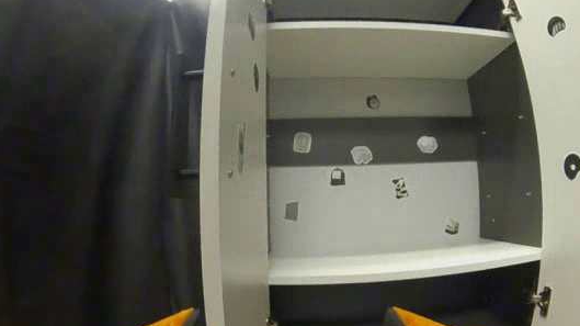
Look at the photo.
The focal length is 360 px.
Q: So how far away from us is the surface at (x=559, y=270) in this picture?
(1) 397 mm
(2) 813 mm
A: (1) 397 mm
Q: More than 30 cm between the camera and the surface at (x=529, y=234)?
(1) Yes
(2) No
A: (1) Yes
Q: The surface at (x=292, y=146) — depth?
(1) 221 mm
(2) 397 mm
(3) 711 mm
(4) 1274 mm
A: (3) 711 mm
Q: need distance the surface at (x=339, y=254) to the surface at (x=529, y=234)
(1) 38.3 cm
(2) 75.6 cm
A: (1) 38.3 cm
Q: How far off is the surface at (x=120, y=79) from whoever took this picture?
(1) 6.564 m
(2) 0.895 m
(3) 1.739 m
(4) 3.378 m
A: (2) 0.895 m
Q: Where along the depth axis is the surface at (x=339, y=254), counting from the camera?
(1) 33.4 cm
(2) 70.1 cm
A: (2) 70.1 cm
